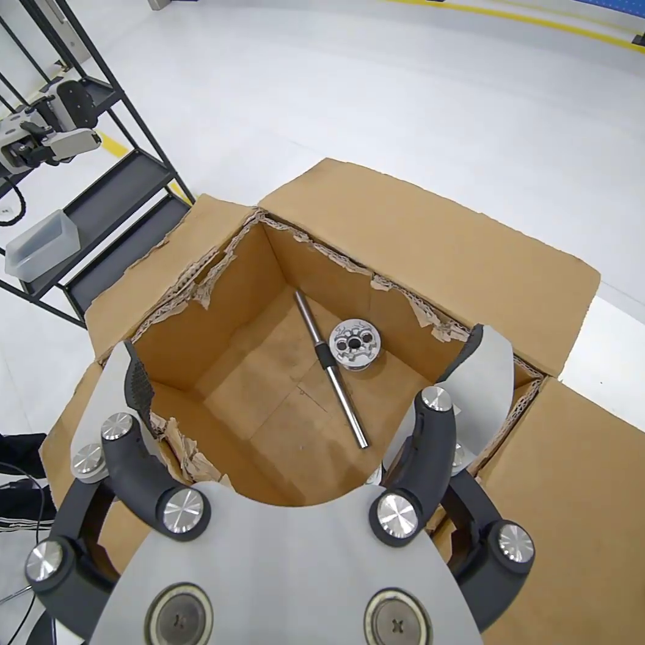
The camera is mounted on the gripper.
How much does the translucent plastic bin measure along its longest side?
Approximately 11.7 in
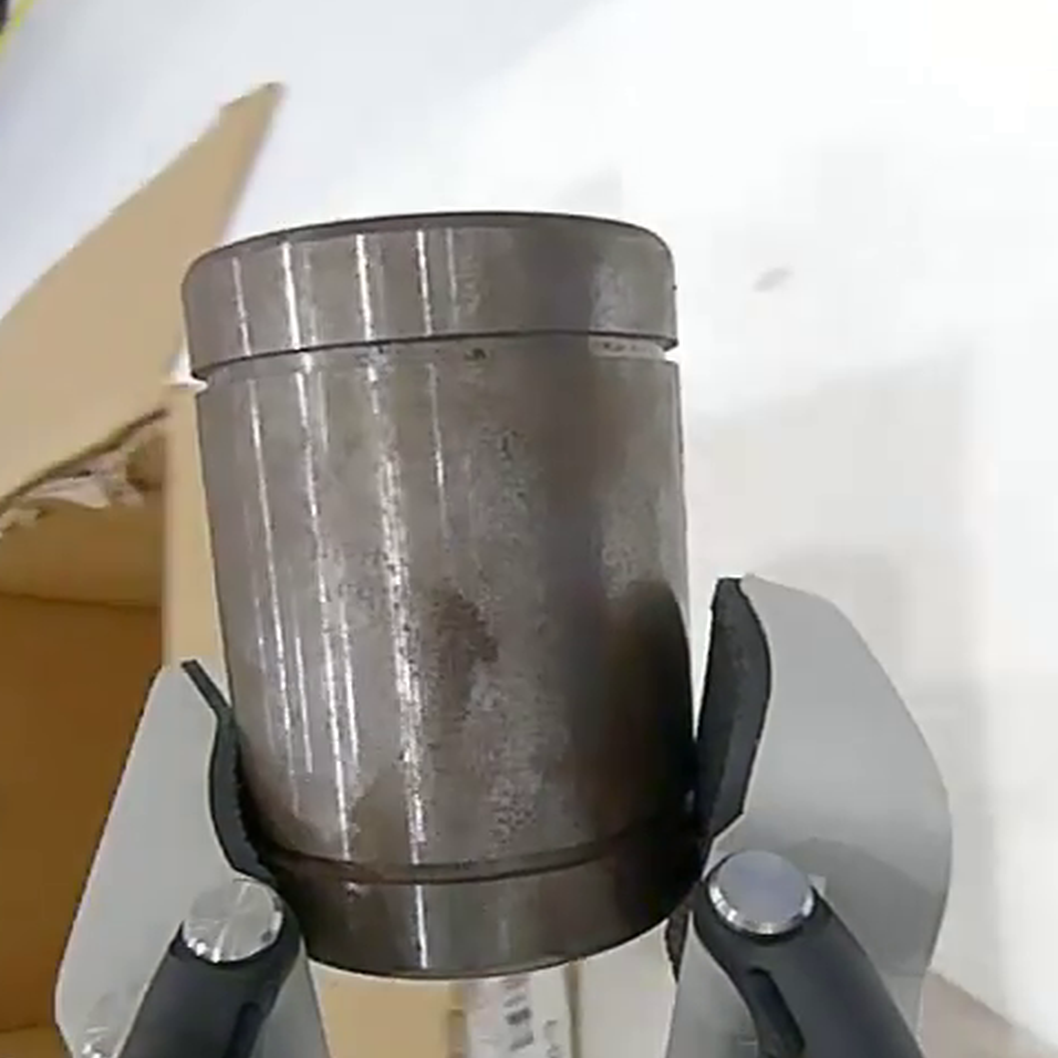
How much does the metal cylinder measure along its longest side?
Approximately 2.8 in
